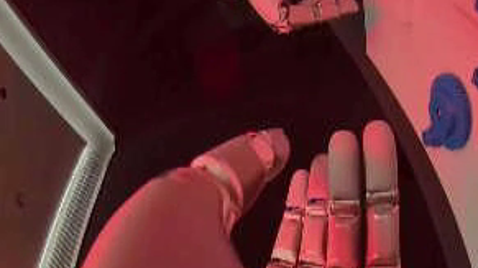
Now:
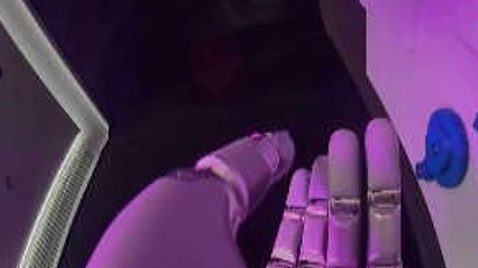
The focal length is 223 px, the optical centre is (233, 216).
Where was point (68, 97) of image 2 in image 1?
[73, 113]
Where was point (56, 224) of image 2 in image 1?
[68, 238]
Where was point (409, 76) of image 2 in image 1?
[408, 48]
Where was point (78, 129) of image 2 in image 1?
[84, 142]
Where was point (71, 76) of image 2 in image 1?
[74, 92]
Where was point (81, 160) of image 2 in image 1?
[89, 173]
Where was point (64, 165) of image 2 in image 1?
[73, 178]
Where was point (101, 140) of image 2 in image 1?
[107, 152]
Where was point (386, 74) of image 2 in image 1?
[386, 51]
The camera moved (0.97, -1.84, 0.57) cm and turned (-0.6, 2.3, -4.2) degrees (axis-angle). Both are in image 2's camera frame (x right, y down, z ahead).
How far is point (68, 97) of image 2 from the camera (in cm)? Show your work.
Same point in image 1: (73, 113)
Lens distortion: too large to triangulate
Depth ~ 118.3 cm
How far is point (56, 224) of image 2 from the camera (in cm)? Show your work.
Same point in image 1: (68, 238)
Lens distortion: too large to triangulate
Depth ~ 107.0 cm
